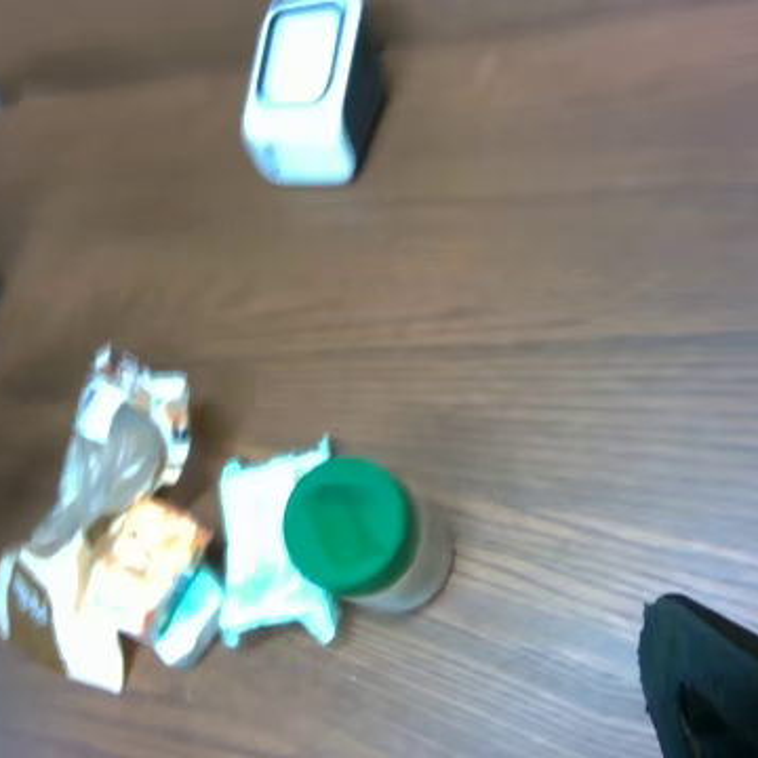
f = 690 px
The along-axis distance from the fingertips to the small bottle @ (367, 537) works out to 19 centimeters.
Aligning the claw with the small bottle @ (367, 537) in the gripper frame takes 2 centimeters to the right and 13 centimeters down.
